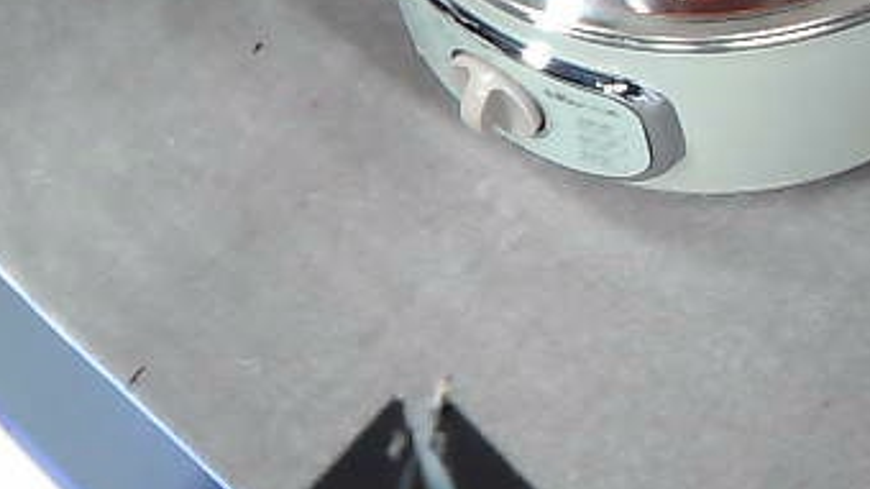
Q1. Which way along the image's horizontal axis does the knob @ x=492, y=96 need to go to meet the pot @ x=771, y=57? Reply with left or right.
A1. right

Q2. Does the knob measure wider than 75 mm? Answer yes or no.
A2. no

